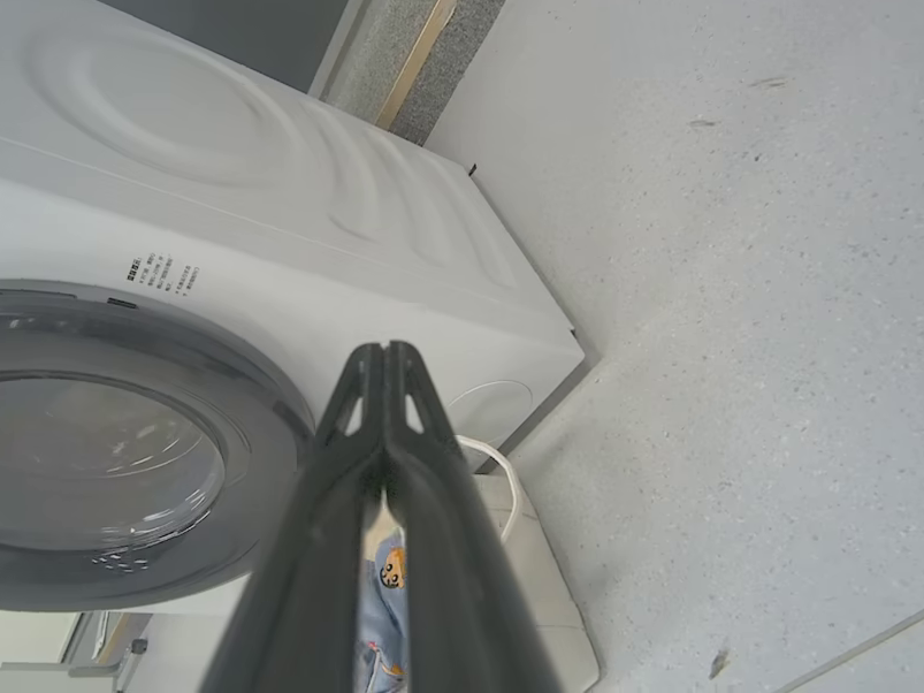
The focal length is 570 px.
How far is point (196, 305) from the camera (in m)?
0.472
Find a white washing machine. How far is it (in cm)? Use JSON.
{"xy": [38, 253], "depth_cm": 41.5}
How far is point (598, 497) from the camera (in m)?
0.599
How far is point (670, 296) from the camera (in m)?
0.591
